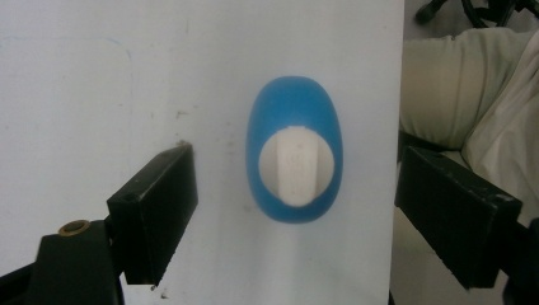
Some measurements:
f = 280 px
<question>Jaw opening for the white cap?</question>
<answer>Approx. 32 mm</answer>
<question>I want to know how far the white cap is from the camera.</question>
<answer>Approx. 113 mm</answer>
